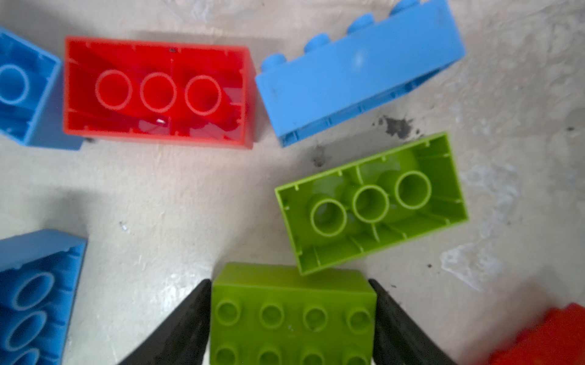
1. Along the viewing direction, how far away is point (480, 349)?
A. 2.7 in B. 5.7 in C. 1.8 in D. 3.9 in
D
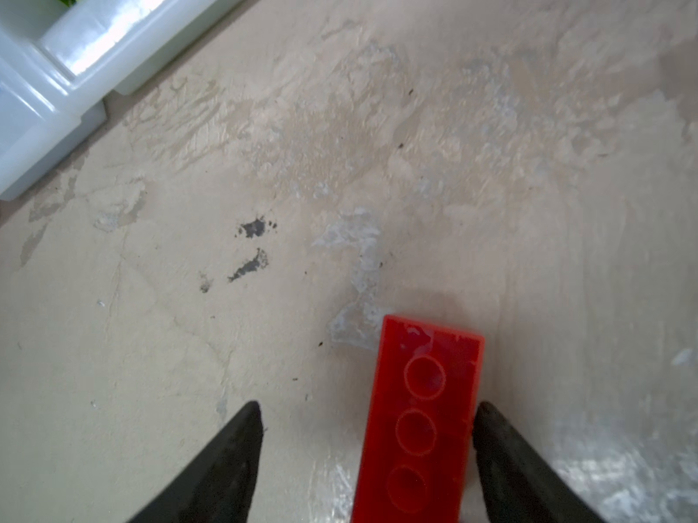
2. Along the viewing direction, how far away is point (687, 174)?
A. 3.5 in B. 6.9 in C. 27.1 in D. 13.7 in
A
